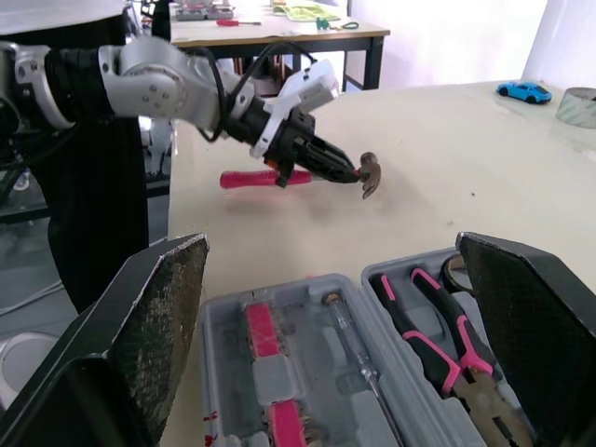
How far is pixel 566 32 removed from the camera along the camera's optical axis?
685 millimetres

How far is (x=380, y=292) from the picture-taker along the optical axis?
0.916 ft

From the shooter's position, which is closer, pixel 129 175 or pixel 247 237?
pixel 247 237

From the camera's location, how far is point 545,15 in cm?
72.1

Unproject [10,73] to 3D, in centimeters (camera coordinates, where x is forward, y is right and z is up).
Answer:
(29.2, -23.7, 12.7)

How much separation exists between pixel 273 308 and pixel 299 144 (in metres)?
0.17

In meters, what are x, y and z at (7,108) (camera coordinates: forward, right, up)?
(0.302, -0.247, 0.101)

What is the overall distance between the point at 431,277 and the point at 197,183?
0.972 ft

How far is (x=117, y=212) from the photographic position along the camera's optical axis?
85.4 cm

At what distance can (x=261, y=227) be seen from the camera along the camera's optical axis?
0.37m

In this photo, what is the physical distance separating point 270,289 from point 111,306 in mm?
221

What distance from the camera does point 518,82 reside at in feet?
2.46

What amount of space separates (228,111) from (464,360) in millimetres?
284

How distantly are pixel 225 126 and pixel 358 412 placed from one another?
0.893 feet

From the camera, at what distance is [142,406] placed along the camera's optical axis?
2.43 inches

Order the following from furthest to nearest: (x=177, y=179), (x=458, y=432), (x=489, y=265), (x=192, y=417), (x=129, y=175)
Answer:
1. (x=129, y=175)
2. (x=177, y=179)
3. (x=192, y=417)
4. (x=458, y=432)
5. (x=489, y=265)

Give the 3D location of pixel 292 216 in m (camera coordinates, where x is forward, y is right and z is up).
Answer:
(0.383, -0.006, 0.011)

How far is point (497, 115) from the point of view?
62.4 cm

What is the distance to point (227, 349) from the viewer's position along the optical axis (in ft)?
0.83

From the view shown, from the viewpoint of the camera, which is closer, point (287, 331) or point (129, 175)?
point (287, 331)

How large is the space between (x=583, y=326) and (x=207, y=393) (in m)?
0.21

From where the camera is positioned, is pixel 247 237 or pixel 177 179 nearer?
pixel 247 237

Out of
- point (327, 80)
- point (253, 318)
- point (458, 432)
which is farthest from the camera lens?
point (327, 80)
